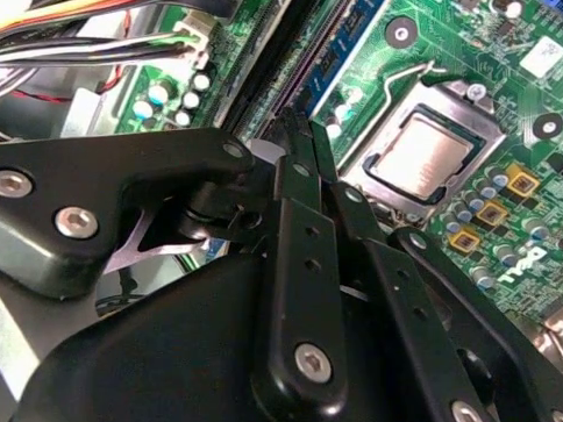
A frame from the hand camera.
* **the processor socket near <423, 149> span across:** 57 mm
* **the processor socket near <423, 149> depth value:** 191 mm
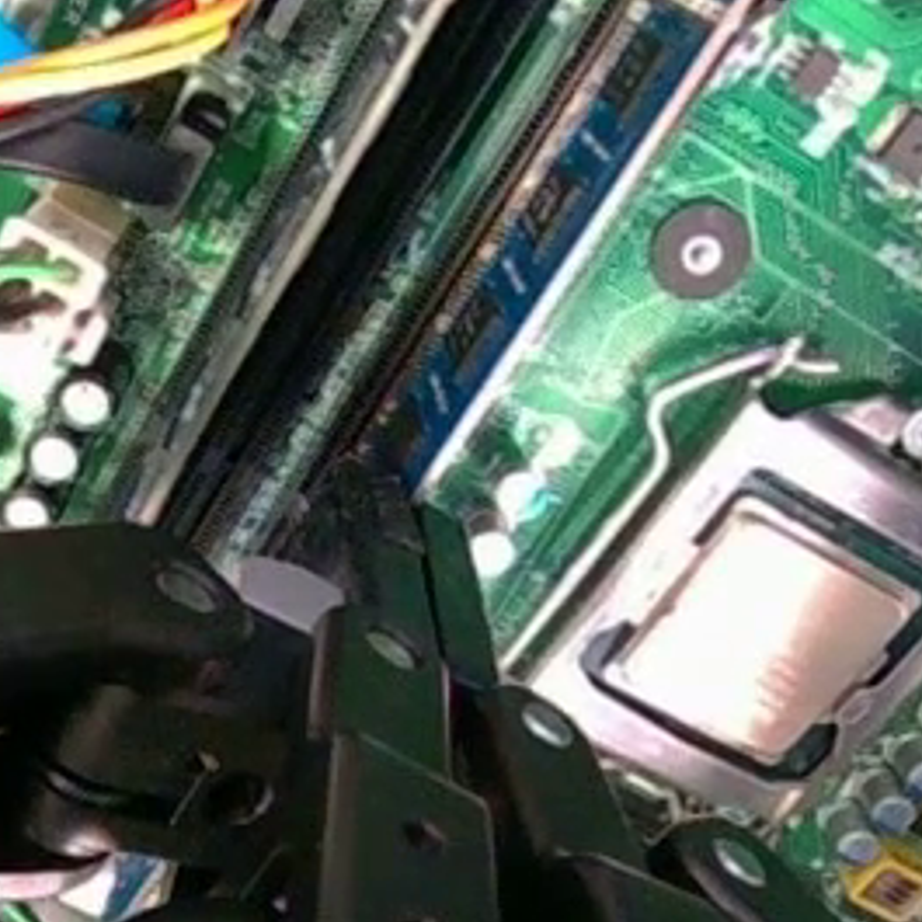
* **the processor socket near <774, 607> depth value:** 185 mm
